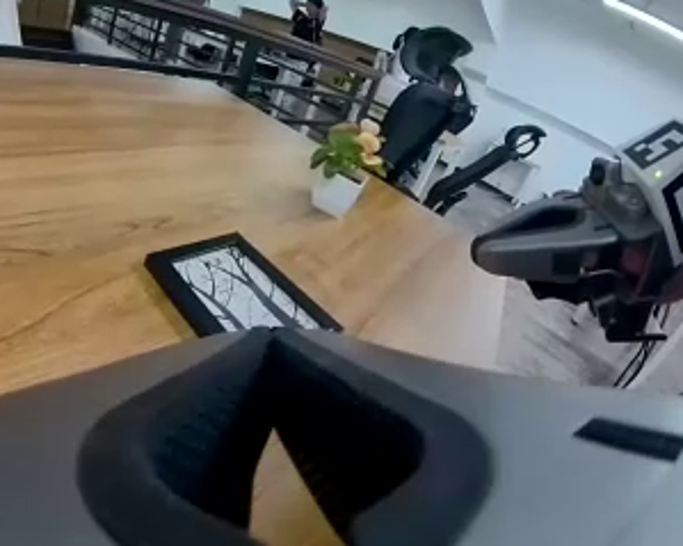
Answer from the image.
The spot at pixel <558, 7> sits 12.2 ft from the camera.
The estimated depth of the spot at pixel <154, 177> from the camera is 1.3 ft.
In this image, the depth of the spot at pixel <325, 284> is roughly 1.3 ft.
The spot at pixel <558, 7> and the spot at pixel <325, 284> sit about 19.2 ft from each other.
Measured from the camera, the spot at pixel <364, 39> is 14.9 ft away.
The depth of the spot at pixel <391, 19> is 14.1 ft.
